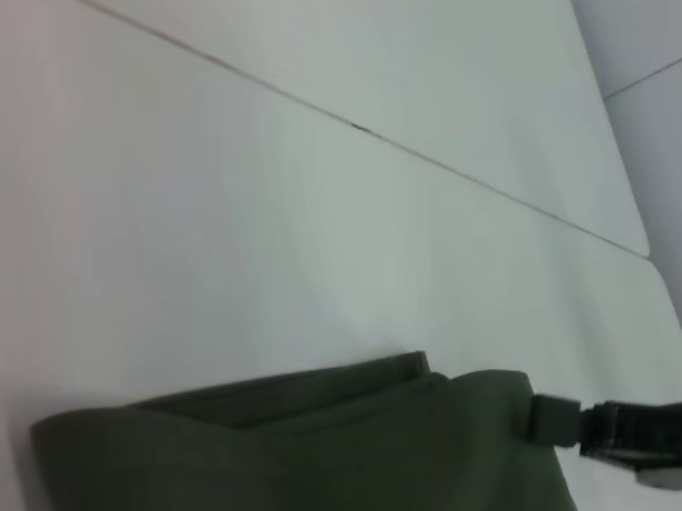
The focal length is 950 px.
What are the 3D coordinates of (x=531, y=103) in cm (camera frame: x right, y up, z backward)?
(15.8, 12.6, -78.1)

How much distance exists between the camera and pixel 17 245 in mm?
314

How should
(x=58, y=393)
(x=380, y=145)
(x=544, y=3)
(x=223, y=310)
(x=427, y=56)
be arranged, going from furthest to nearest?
(x=544, y=3)
(x=427, y=56)
(x=380, y=145)
(x=223, y=310)
(x=58, y=393)

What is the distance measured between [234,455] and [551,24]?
71.0 cm

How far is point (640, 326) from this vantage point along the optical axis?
781 millimetres

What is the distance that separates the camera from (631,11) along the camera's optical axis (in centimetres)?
96.7

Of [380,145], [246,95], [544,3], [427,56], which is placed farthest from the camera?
[544,3]

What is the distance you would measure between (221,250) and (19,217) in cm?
9.4

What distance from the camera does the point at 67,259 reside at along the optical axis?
32.7 cm

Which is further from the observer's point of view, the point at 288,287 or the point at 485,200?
the point at 485,200

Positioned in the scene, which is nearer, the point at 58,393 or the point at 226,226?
the point at 58,393

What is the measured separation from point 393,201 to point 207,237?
0.162m

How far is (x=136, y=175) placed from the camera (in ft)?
1.217

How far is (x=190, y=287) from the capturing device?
369mm

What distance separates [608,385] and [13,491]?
48.8 centimetres

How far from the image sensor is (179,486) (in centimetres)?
29.7

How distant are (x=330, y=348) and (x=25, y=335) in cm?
15.6

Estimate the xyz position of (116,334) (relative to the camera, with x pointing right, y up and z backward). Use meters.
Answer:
(-0.077, -0.027, -0.330)

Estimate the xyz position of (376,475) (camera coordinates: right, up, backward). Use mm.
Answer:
(13, -79, -339)

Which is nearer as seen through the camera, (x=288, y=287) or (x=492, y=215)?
(x=288, y=287)

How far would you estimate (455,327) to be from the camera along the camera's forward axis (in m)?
0.526

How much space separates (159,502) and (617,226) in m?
0.633

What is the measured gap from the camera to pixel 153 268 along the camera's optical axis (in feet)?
1.172
